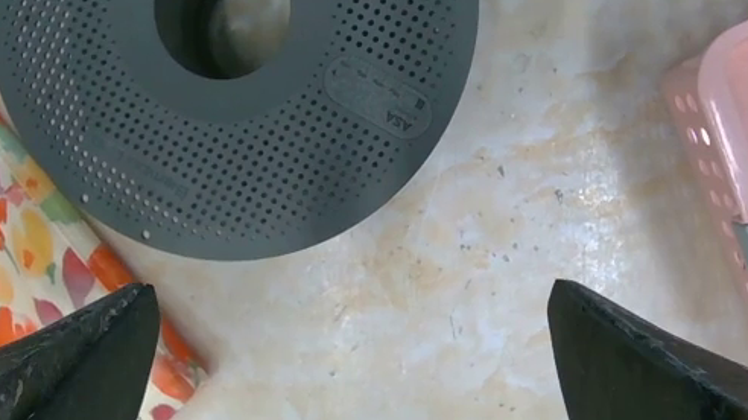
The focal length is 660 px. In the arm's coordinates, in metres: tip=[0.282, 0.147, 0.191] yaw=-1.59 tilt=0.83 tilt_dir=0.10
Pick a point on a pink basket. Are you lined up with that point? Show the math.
Pink basket: pixel (713, 137)
Spot straight below the gripper: (403, 229)
Offset right in the picture ≈ 0.113 m
Offset up in the picture ≈ 0.041 m
Picture right, in the arm's axes = (cos(yaw), sin(yaw)) = (cos(-1.59), sin(-1.59)) = (-0.019, -1.000)
Picture up, in the arm's axes = (-sin(yaw), cos(yaw)) = (1.000, -0.019)
Move = offset right * picture right + offset up * picture up = 0.113 * (-0.019, -1.000) + 0.041 * (1.000, -0.019) = (0.039, -0.114) m
New position = tip + move = (0.282, 0.147) + (0.039, -0.114) = (0.321, 0.033) m
Distance to move = sqrt(0.039^2 + (-0.114)^2) = 0.120 m
Lined up (within 0.02 m)? 0.120 >= 0.02, so no
